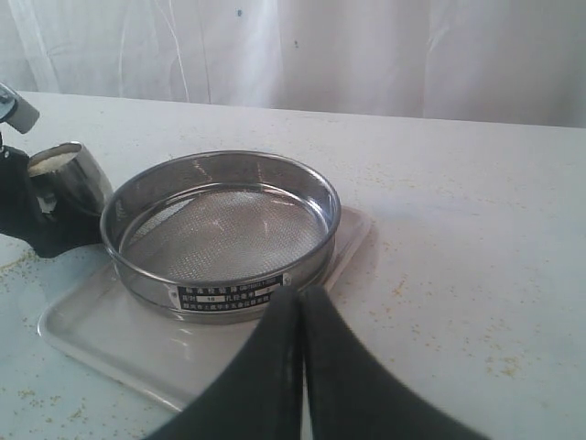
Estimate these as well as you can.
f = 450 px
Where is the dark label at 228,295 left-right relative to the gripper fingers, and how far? 4.4 centimetres to the left.
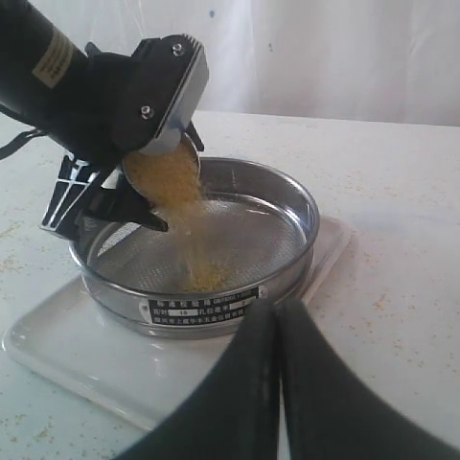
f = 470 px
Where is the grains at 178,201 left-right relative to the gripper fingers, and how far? 6.7 centimetres to the left.
